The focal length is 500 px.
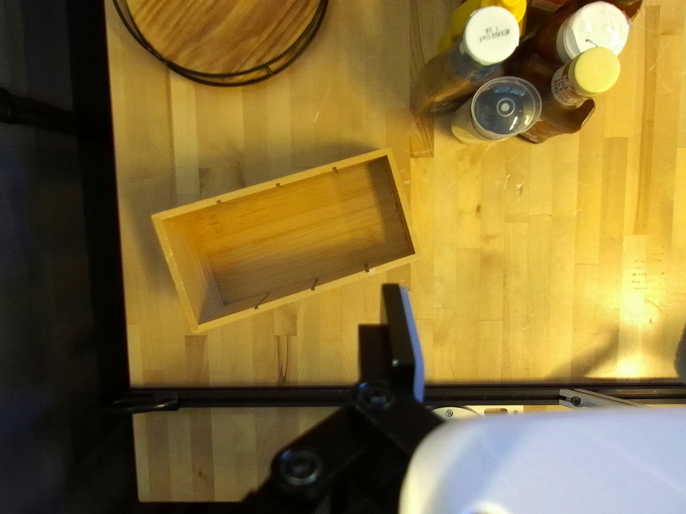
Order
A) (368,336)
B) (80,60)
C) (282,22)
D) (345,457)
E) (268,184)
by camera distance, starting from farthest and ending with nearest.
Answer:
(80,60), (282,22), (268,184), (368,336), (345,457)

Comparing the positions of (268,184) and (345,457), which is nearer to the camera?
(345,457)

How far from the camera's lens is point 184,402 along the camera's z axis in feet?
2.016

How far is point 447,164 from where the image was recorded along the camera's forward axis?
597mm

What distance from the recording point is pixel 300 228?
0.600 m

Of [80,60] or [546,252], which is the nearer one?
[546,252]

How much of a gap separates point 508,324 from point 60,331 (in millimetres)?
620

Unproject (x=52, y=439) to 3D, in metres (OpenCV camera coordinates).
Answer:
(-0.403, 0.253, 0.686)

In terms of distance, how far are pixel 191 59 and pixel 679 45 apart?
21.86 inches

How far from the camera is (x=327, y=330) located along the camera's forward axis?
2.039 ft

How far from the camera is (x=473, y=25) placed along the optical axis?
1.250 feet

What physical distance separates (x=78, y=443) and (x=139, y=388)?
0.210 m

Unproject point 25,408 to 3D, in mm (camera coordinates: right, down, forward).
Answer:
(-412, 196, 641)

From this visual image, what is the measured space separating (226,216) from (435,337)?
0.295 metres

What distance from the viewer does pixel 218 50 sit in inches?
22.24

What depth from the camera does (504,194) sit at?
0.599 m

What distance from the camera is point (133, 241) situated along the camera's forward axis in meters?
0.615

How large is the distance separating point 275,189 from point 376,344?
0.485 metres

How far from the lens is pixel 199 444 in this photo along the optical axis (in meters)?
0.642

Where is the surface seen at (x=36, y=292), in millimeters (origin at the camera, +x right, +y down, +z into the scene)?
(-416, 49, 675)

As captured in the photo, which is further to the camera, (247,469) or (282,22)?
(247,469)

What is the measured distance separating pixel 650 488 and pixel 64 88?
35.31 inches

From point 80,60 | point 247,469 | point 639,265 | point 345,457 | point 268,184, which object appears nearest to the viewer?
point 345,457
